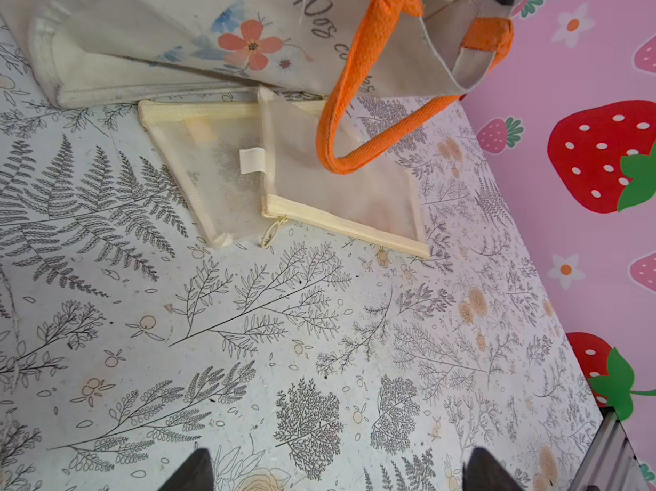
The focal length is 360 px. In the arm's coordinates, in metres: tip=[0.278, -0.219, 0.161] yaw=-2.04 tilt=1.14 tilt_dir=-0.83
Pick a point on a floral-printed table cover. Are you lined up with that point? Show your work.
Floral-printed table cover: pixel (64, 344)
Going straight down, the gripper lands at: (180, 478)
Gap right in the image ≈ -0.074 m
Gap up in the image ≈ 0.057 m
Image right, in the arm's axes = (cos(yaw), sin(yaw)) = (cos(-2.04), sin(-2.04)) = (-0.452, -0.892)
Image up, in the arm's axes = (-sin(yaw), cos(yaw)) = (0.892, -0.452)
Move = gap right × image right + gap up × image up = -0.074 × (-0.452, -0.892) + 0.057 × (0.892, -0.452) = (0.084, 0.040) m
Goal = tip + move = (0.278, -0.219) + (0.084, 0.040) = (0.362, -0.179) m
Distance to move = √(0.084² + 0.040²) = 0.093 m
Lined up (within 0.02 m)? 0.093 ≥ 0.02, so no
